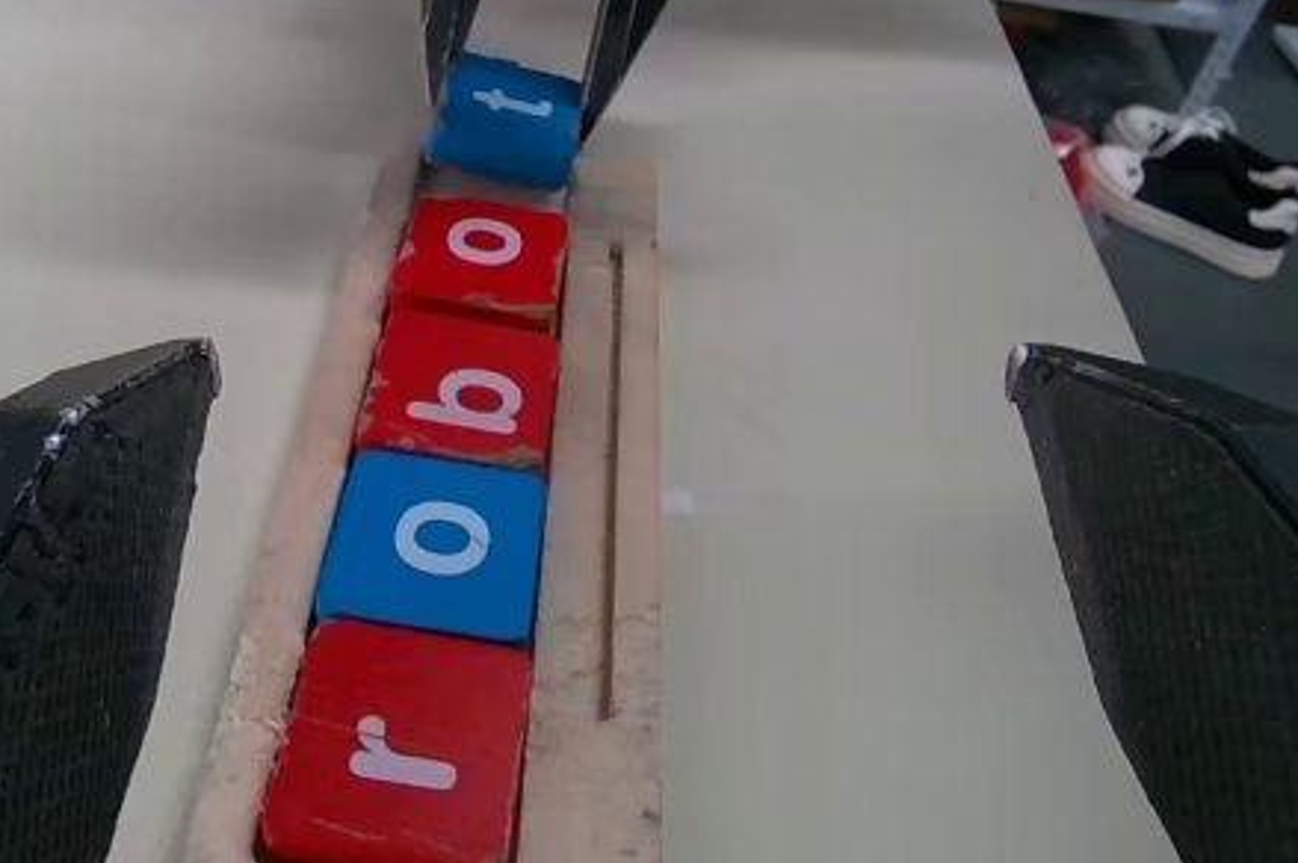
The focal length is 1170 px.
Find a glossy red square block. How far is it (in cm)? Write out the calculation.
Position in the image: (394, 784)
Edge pixels: (285, 739), (519, 776)
Apparent span = √((519 − 285)² + (776 − 739)²) = 237 px
Real span ≈ 3.0 cm
Depth = focal length × real span ÷ apparent span = 1170 × 3.0 ÷ 237 = 14.8 cm
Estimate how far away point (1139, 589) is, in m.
0.082
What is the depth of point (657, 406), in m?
0.209
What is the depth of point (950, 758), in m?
0.167
